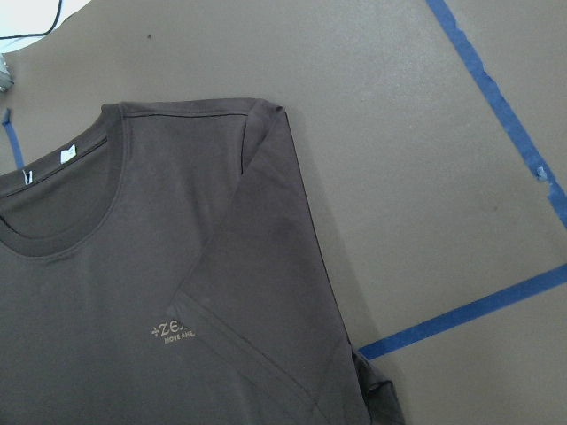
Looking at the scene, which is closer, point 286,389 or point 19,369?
point 286,389

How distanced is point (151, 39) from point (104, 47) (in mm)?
53

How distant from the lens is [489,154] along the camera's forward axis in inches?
10.62

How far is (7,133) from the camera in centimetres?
42.7

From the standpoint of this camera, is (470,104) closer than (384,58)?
Yes

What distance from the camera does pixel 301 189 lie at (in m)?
0.308

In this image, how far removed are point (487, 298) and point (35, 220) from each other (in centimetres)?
40.1

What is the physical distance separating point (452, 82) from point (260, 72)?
5.79 inches

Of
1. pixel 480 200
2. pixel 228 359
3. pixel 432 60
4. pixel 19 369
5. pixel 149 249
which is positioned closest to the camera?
pixel 480 200

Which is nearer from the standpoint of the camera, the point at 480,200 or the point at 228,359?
the point at 480,200

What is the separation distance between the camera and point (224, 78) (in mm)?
346

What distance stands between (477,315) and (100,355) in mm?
305

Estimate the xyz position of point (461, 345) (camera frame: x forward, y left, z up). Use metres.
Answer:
(0.263, -0.114, -0.087)

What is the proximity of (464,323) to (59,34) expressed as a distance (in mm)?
454

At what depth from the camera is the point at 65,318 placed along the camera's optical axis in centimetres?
37.4

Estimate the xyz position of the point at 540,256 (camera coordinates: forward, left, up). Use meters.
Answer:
(0.254, -0.159, -0.028)

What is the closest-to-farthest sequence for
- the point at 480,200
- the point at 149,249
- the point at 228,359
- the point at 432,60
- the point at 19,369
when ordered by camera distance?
the point at 480,200 → the point at 432,60 → the point at 228,359 → the point at 149,249 → the point at 19,369

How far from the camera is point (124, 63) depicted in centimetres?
38.4

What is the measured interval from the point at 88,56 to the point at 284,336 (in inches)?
12.87

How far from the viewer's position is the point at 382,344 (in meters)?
0.280

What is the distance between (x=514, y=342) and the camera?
0.831ft

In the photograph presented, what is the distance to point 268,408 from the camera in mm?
299

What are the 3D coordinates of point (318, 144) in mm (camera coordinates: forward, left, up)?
(312, -26, 51)
